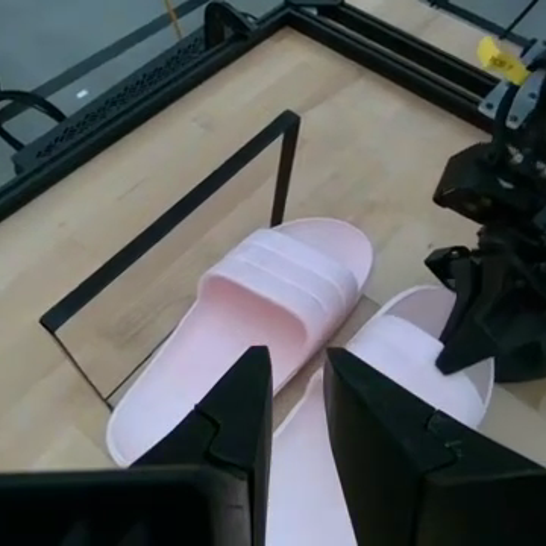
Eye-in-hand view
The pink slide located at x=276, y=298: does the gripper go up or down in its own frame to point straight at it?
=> Down
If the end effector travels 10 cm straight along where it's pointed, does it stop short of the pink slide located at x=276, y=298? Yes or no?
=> Yes
